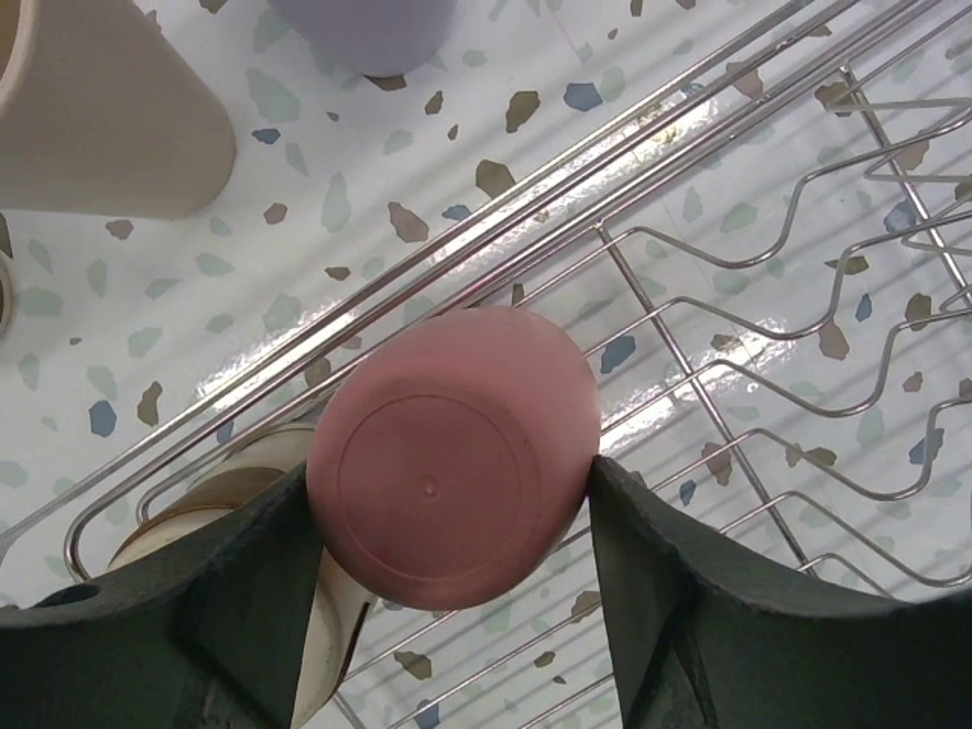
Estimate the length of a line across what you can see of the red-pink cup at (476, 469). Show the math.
Real span ≈ 5.3 cm
Endpoints: (355, 369), (559, 537)
Span in pixels = √((559 - 355)² + (537 - 369)²) = 264 px
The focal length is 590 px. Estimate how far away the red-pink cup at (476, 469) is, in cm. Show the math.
Depth = focal length · real span / span in pixels = 590 · 5.3 / 264 = 11.8 cm
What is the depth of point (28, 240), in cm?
24.5
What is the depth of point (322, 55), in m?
0.240
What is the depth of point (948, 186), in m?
0.248
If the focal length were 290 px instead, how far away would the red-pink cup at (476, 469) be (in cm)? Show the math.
Depth = focal length · real span / span in pixels = 290 · 5.3 / 264 = 5.8 cm
